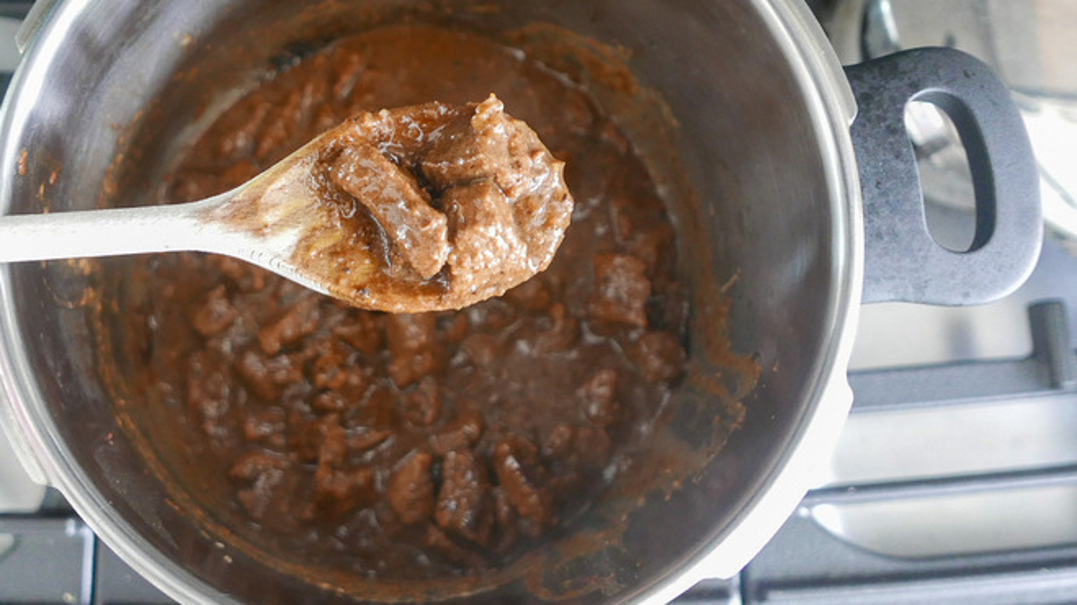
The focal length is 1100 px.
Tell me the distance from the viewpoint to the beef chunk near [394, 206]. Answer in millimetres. 283
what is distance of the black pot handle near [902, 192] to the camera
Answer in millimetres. 292
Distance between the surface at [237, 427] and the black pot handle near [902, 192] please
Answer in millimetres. 208
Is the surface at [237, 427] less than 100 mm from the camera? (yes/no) no
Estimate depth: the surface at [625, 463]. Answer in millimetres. 349
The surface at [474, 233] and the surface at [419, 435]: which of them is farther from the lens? surface at [419, 435]
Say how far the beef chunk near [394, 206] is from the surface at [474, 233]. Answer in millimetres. 22
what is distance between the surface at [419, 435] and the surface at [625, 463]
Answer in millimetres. 66
